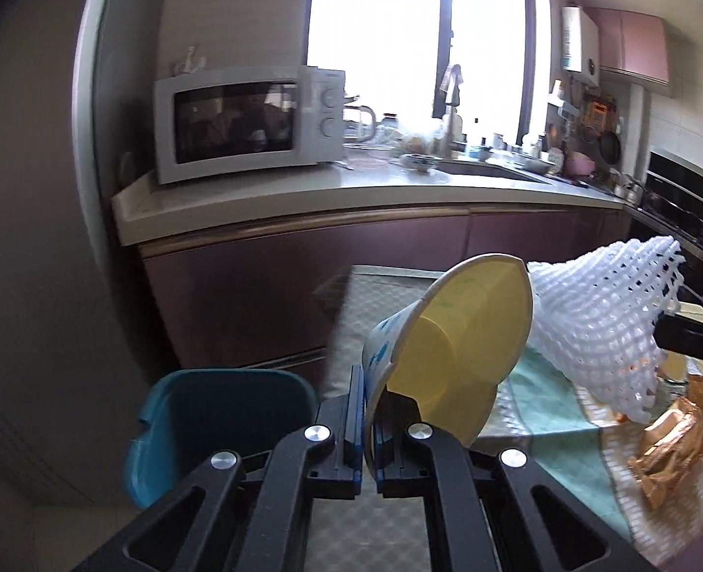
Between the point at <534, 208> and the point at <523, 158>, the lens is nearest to the point at <534, 208>.
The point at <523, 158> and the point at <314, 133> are 1.173 m apart.
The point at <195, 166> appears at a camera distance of 0.569 m.
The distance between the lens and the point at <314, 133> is 0.643 m.
